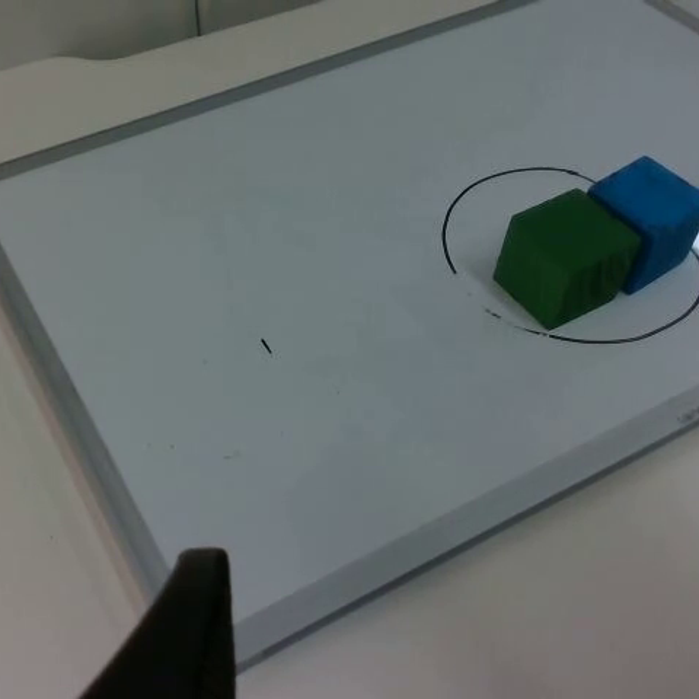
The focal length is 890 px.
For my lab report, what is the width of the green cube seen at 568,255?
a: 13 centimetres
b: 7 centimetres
b
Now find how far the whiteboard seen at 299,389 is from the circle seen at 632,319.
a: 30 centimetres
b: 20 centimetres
b
